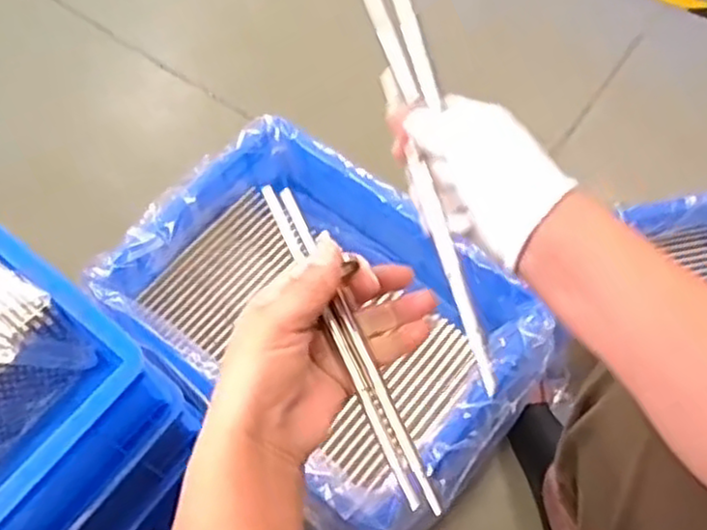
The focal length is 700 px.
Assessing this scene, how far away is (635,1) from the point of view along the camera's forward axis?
1.179 meters

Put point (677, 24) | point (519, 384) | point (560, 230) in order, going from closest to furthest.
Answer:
1. point (560, 230)
2. point (519, 384)
3. point (677, 24)

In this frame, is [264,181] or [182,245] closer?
[182,245]

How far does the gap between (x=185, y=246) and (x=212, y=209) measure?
0.057m

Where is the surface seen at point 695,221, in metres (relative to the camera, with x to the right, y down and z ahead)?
(0.447, -0.057, 0.918)

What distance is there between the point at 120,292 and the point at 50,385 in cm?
18.3

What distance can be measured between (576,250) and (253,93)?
95.7 cm

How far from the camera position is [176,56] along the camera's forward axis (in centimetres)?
123.1

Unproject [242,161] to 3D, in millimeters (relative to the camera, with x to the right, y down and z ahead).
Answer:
(-133, -124, 843)

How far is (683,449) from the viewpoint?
37.9 cm

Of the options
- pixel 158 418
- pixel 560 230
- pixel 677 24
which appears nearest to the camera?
pixel 560 230

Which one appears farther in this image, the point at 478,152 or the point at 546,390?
the point at 546,390

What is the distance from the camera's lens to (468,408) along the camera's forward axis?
67.8cm

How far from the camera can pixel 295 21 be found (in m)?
1.229

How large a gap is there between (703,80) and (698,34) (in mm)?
80

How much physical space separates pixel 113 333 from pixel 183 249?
11.69 inches

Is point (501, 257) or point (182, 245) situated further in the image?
point (182, 245)

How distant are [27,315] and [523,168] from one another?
37.8 centimetres

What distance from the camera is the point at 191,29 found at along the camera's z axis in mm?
1242

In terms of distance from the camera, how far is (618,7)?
119.6 cm

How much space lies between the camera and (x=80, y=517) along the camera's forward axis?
1.834ft

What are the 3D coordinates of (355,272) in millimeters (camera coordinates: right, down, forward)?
(1, 4, 396)

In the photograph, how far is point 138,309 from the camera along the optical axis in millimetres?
744
